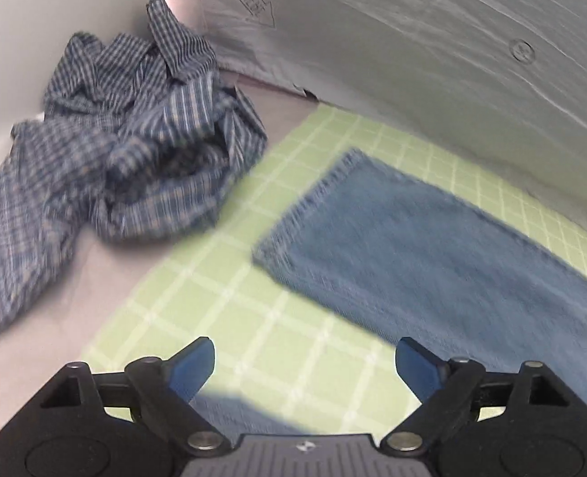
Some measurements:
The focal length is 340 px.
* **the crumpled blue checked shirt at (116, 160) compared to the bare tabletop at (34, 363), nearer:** The bare tabletop.
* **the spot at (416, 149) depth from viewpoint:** 42.7 centimetres.
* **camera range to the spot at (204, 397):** 18.2 centimetres.
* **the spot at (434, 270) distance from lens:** 27.1 centimetres.
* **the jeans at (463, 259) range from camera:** 28.2 centimetres.
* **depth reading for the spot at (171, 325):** 21.3 centimetres.
